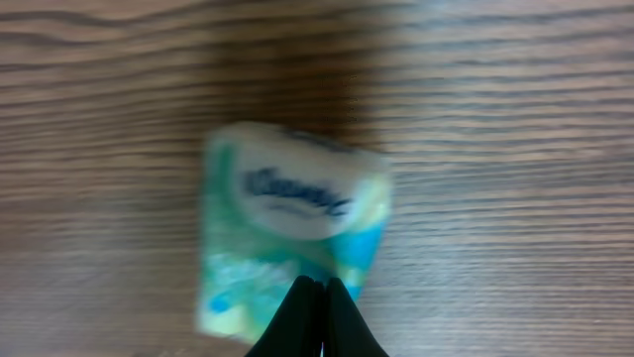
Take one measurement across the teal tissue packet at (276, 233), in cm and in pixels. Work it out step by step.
Physical size ≈ 5.6 cm
Edge pixels: (202, 229), (379, 239)
Size in pixels = √((379 - 202)² + (239 - 229)²) = 177 px
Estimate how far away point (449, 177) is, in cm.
11.0
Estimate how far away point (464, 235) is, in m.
0.118
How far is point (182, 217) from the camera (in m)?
0.128
